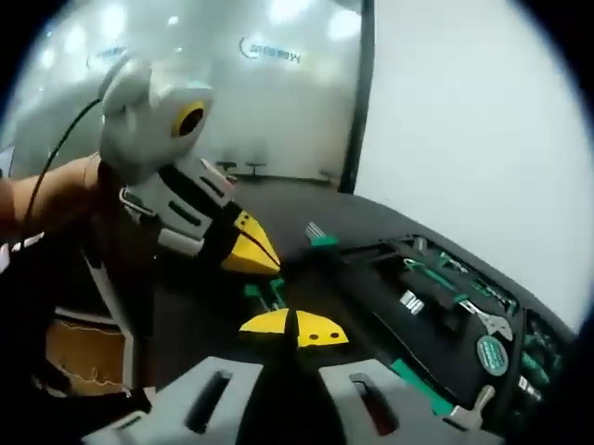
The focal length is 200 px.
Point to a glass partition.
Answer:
(233, 83)

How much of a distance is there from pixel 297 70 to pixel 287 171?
0.414 metres

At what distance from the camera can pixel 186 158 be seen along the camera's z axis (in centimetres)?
13.7

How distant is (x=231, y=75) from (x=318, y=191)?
0.552m

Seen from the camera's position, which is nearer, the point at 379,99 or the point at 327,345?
the point at 327,345

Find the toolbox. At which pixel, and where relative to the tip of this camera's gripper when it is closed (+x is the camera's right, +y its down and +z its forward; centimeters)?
[435, 297], offset (14.4, 2.8, 3.5)

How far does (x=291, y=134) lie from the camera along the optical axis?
697mm

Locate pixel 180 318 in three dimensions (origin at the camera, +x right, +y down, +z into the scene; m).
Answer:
(-0.083, 0.071, 0.112)

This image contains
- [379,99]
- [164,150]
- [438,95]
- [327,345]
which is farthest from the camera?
[379,99]

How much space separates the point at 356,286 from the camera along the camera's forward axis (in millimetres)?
177

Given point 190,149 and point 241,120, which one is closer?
point 190,149

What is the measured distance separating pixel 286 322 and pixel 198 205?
0.353ft

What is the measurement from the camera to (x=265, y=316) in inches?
3.70

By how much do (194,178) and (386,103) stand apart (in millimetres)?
804

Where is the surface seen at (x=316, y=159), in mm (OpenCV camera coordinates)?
(87, -257, 786)

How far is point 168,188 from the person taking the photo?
115 millimetres

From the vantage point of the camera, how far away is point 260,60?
1.705 feet

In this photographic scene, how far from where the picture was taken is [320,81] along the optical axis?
2.091 ft

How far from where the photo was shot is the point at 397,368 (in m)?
0.092
